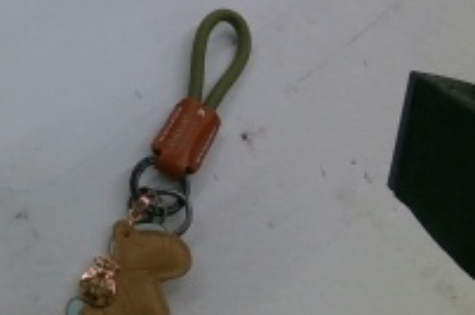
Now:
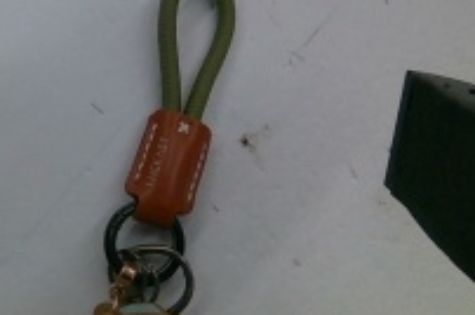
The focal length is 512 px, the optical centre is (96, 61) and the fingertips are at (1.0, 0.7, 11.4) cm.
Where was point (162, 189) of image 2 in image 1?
[180, 150]
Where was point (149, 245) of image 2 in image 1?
[163, 189]
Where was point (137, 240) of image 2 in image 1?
[155, 185]
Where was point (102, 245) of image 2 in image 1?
[127, 182]
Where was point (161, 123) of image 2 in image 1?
[185, 106]
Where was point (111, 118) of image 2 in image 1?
[148, 102]
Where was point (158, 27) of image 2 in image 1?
[192, 47]
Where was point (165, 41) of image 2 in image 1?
[196, 55]
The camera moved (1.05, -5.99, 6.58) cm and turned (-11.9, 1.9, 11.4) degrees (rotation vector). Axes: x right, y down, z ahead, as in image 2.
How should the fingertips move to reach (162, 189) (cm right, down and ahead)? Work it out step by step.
Same point in image 1: (180, 150)
Lens distortion: small
Without the rotation = (180, 150) rotated by (11.9, -1.9, -11.4) degrees = (167, 27)
Parallax in y = 27 - 189 = -162 px
Pixels from centre = 27 - 61 = -34 px
Depth = (focal length * move down - pixels from centre * move ahead) / parallax = (512 * (-5.99) - (-34) * 6.58) / (-162) = (-3066.88 - (-223.72)) / (-162) = -2843.16 / (-162) = 17.6 cm
Right of the camera = (x - centre x) * depth / focal length = (162 - 96) * 17.6 / 512 = 2.3 cm
Down from the camera = (y - centre y) * depth / focal length = (189 - 61) * 17.6 / 512 = 4.4 cm
From the fingertips = (right, down, depth) - fingertips = (2.3, 4.4, 17.6) - (1.0, 0.7, 11.4) = (1.3, 3.7, 6.2) cm
Between the fingers? no
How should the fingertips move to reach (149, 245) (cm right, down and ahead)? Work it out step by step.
Same point in image 1: (163, 189)
Lens distortion: small
Without the rotation = (163, 189) rotated by (11.9, -1.9, -11.4) degrees = (157, 67)
Parallax in y = 67 - 245 = -178 px
Pixels from centre = 67 - 61 = 6 px
Depth = (focal length * move down - pixels from centre * move ahead) / parallax = (512 * (-5.99) - 6 * 6.58) / (-178) = (-3066.88 - 39.48) / (-178) = -3106.36 / (-178) = 17.5 cm
Right of the camera = (x - centre x) * depth / focal length = (149 - 96) * 17.5 / 512 = 1.8 cm
Down from the camera = (y - centre y) * depth / focal length = (245 - 61) * 17.5 / 512 = 6.3 cm
From the fingertips = (right, down, depth) - fingertips = (1.8, 6.3, 17.5) - (1.0, 0.7, 11.4) = (0.8, 5.6, 6.1) cm
Between the fingers? no
